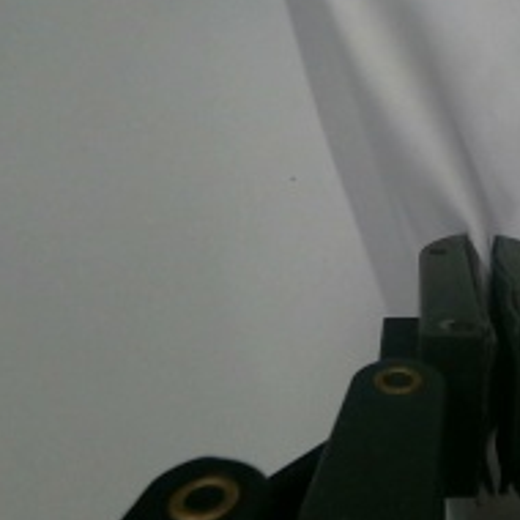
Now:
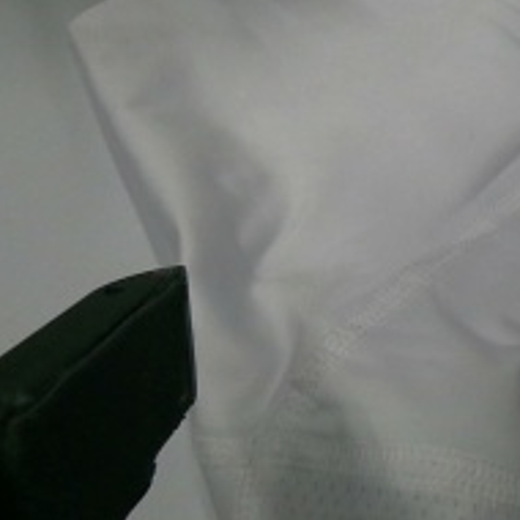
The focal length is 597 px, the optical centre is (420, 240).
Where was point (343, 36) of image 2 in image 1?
[345, 214]
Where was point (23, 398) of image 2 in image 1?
on the gripper
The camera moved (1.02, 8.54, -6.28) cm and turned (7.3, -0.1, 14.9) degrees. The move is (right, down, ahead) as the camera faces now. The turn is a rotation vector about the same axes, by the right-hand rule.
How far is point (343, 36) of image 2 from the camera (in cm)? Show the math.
In image 1: (345, 214)
Lens distortion: small
With the camera's turn undone = (345, 214) rotated by (-7.3, 0.1, -14.9) degrees = (351, 310)
Shift in y = 310 - 36 = 274 px
Pixels from centre = 310 - 240 = 70 px
Depth = (focal length * move down - pixels from centre * move ahead) / shift = (597 * 8.54 - 70 * (-6.28)) / 274 = (5098.38 - (-439.6)) / 274 = 5537.98 / 274 = 20.2 cm
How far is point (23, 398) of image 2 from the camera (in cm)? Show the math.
In image 1: it moves with the camera, so can't triangulate
Depth ~ 5.7 cm
